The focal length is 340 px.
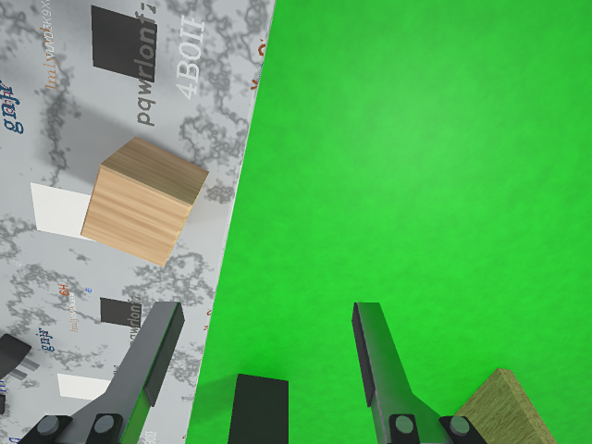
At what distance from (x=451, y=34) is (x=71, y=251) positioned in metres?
1.04

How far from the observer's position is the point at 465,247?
130.6 cm

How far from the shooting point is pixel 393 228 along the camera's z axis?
1252 mm

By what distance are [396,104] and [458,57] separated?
20.3 cm

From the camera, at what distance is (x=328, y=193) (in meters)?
1.17

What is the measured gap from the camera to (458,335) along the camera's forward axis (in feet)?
5.15

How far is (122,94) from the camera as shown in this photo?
203 mm

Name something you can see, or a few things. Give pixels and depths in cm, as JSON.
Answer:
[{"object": "plug", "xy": [14, 356], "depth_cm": 29.9}, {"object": "block", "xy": [142, 201], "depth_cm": 18.5}]

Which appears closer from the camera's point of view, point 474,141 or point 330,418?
point 474,141

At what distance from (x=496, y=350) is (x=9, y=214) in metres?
1.92

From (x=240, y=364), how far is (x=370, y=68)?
1411 millimetres

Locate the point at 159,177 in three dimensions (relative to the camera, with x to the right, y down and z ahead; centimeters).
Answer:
(-7.8, -2.6, 19.3)

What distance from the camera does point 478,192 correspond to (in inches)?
46.58

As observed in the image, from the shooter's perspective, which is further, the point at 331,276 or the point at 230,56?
the point at 331,276

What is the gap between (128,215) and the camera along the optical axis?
0.19 metres

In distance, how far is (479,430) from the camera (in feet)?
5.64

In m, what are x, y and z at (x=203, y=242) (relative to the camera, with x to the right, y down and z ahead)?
(-0.072, 0.016, 0.260)

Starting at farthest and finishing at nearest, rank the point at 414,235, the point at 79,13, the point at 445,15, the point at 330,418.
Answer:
the point at 330,418 > the point at 414,235 > the point at 445,15 > the point at 79,13
